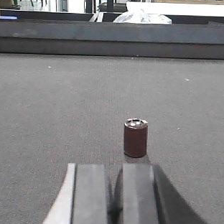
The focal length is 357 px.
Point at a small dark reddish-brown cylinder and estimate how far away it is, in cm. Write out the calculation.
Location: (135, 137)
Opposite edges: (135, 118), (135, 157)
Apparent span = 157 - 118 = 39 px
Actual span ≈ 5.1 cm
Depth = focal length · actual span / apparent span = 357 · 5.1 / 39 = 46.7 cm
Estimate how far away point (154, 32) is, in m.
0.910
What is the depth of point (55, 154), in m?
0.446
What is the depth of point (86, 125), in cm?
52.9
